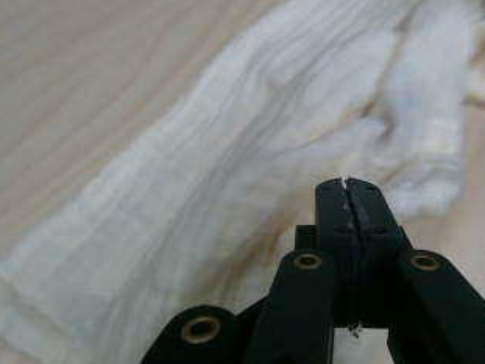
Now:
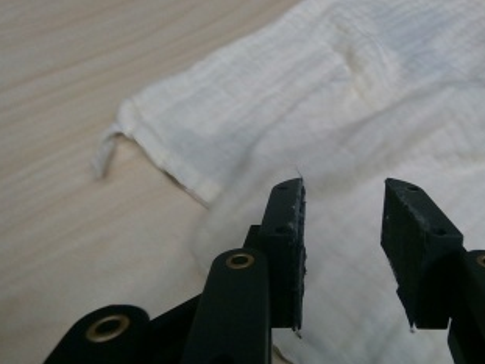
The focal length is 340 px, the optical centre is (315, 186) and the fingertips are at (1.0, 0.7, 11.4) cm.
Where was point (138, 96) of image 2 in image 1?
[4, 264]
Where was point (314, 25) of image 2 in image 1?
[239, 89]
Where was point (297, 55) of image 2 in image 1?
[225, 138]
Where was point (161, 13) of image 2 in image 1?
[25, 111]
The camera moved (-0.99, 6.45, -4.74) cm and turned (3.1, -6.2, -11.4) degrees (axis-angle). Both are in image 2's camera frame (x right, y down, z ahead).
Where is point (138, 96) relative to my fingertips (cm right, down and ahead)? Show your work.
Same point in image 1: (4, 264)
Lens distortion: small
With the camera's turn undone = (4, 264) rotated by (-3.1, 6.2, 11.4) degrees = (53, 221)
Parallax in y = 221 - 96 = 125 px
Pixels from centre = 221 - 186 = 35 px
Depth = (focal length · move down - pixels from centre · move ahead) / parallax = (340 · 6.45 - 35 · (-4.74)) / 125 = (2193 - (-165.9)) / 125 = 2358.9 / 125 = 18.9 cm
Right of the camera = (x - centre x) · depth / focal length = (138 - 315) · 18.9 / 340 = -9.8 cm
Down from the camera = (y - centre y) · depth / focal length = (96 - 186) · 18.9 / 340 = -5.0 cm
From the fingertips = (right, down, depth) - fingertips = (-9.8, -5.0, 18.9) - (1.0, 0.7, 11.4) = (-10.8, -5.7, 7.5) cm
Would closing now pinch that exact spot? no
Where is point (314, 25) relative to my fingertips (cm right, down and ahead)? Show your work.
Same point in image 1: (239, 89)
Lens distortion: small
With the camera's turn undone = (239, 89) rotated by (-3.1, 6.2, 11.4) degrees = (296, 101)
Parallax in y = 101 - 25 = 76 px
Pixels from centre = 101 - 186 = -85 px
Depth = (focal length · move down - pixels from centre · move ahead) / parallax = (340 · 6.45 - (-85) · (-4.74)) / 76 = (2193 - 402.9) / 76 = 1790.1 / 76 = 23.6 cm
Right of the camera = (x - centre x) · depth / focal length = (314 - 315) · 23.6 / 340 = -0.1 cm
Down from the camera = (y - centre y) · depth / focal length = (25 - 186) · 23.6 / 340 = -11.2 cm
From the fingertips = (right, down, depth) - fingertips = (-0.1, -11.2, 23.6) - (1.0, 0.7, 11.4) = (-1.1, -11.9, 12.2) cm
Would closing now pinch that exact spot? no
